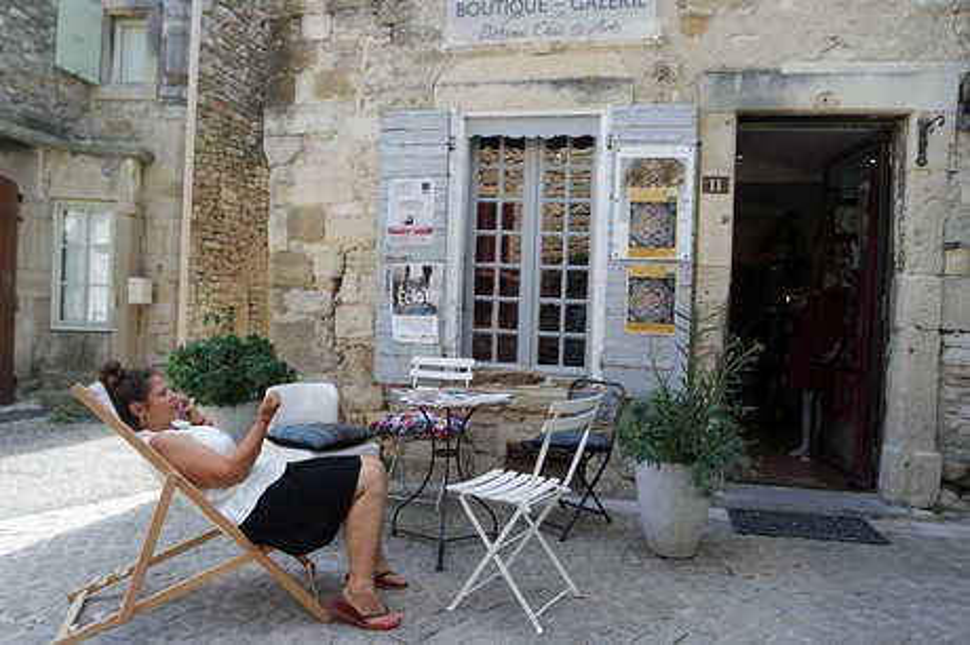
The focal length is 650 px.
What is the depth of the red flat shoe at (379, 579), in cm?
265.5
